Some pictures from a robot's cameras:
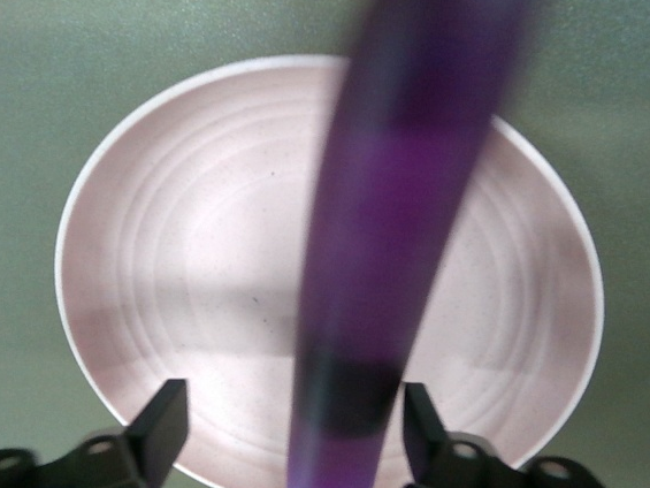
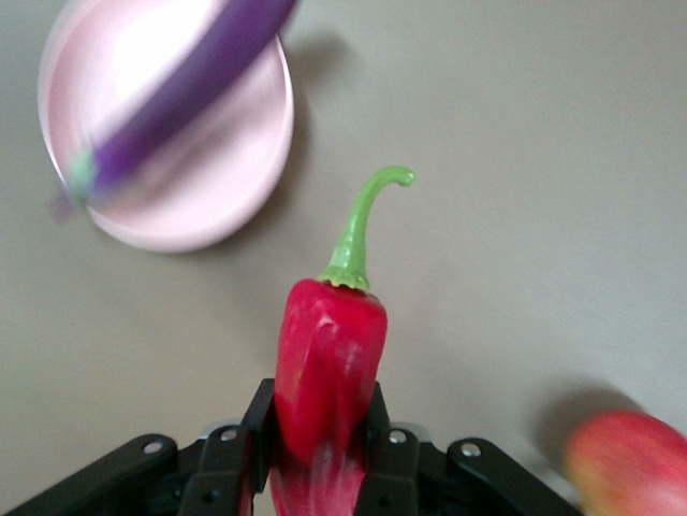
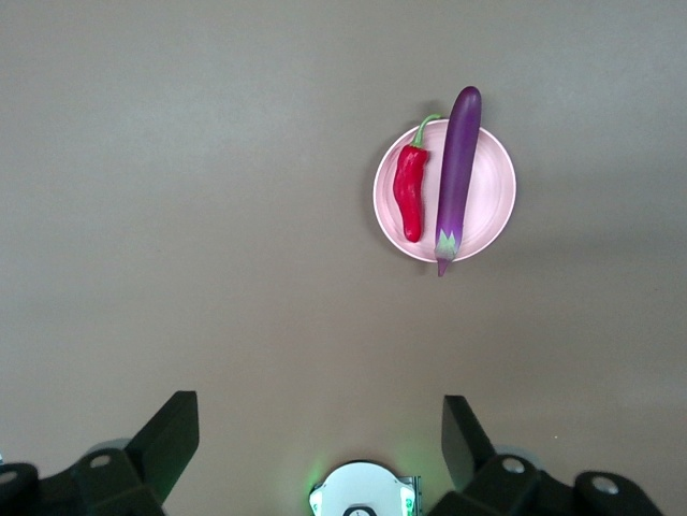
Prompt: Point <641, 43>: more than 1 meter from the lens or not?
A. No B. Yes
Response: A

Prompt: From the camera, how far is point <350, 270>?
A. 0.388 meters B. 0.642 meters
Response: B

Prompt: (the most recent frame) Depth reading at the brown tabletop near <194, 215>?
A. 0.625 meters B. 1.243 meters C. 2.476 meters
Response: A

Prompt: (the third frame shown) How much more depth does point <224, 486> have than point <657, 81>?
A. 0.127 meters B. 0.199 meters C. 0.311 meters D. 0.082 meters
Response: B

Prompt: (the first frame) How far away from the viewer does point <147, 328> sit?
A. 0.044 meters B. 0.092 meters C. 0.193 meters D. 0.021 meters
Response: C

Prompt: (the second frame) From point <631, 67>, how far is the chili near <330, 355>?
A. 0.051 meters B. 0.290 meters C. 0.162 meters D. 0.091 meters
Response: B

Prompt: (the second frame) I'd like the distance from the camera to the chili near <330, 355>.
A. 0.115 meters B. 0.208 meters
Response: A

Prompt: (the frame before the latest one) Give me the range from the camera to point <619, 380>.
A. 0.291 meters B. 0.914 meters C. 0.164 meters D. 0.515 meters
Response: A

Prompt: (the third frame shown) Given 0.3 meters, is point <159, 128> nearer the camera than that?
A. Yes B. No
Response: B

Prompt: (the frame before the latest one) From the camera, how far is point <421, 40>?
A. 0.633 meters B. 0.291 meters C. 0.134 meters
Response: B

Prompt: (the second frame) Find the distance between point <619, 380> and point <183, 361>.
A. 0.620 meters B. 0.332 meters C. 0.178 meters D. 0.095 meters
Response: B

